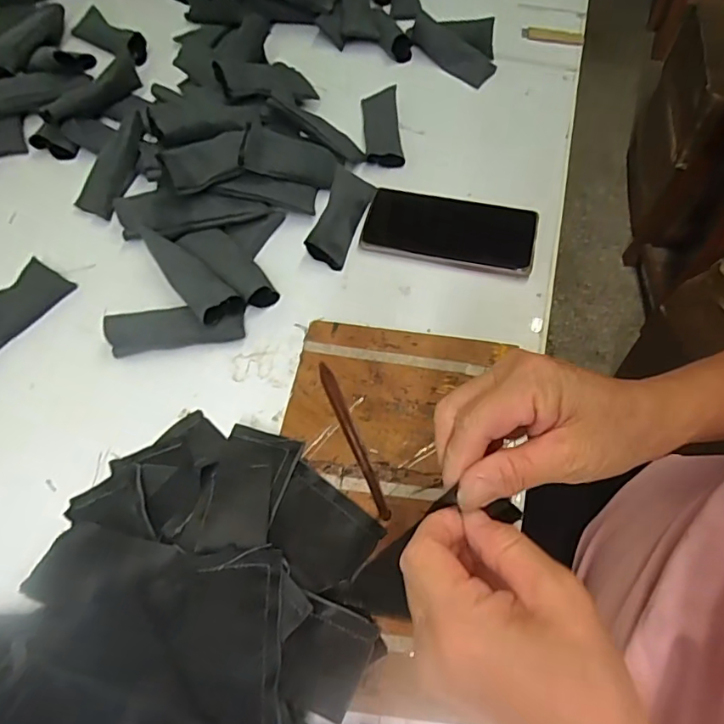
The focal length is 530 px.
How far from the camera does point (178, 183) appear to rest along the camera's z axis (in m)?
0.476

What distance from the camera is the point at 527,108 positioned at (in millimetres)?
610

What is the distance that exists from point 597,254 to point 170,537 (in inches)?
53.14

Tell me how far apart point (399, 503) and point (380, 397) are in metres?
0.086

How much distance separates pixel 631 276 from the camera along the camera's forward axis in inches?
53.25

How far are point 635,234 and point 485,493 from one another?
4.615 ft

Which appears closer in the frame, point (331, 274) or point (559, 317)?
point (331, 274)

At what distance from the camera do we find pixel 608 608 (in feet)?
1.118

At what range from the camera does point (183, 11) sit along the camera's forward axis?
71.2 centimetres

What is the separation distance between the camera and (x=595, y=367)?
1.250m

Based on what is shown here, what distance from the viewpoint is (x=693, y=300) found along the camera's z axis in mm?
836

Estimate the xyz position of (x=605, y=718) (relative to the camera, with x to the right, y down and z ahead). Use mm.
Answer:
(85, 124, 171)

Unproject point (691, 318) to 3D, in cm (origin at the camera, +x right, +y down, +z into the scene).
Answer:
(59.4, -7.7, 87.6)

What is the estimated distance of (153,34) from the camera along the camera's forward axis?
664 mm

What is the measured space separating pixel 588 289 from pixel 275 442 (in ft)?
3.830

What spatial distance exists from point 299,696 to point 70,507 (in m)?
0.219

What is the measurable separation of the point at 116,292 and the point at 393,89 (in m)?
0.357

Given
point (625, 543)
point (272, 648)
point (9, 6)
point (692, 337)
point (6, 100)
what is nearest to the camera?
point (272, 648)

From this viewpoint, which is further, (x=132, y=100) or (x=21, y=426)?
(x=132, y=100)

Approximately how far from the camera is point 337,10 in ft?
2.095

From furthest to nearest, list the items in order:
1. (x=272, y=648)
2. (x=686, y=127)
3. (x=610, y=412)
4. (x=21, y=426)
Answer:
1. (x=686, y=127)
2. (x=21, y=426)
3. (x=272, y=648)
4. (x=610, y=412)

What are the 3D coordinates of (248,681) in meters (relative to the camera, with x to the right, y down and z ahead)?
(-0.062, 0.182, 0.309)

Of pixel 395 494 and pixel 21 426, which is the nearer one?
pixel 395 494
